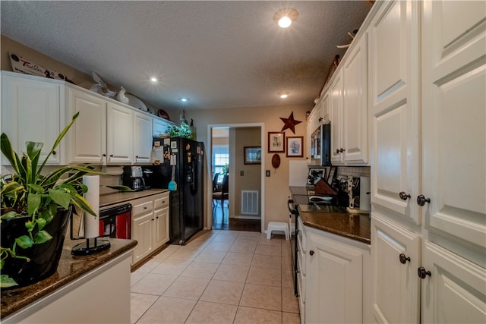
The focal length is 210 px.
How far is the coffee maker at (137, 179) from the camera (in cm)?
317.6
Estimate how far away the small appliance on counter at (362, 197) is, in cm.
174.9
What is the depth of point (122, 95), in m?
2.814
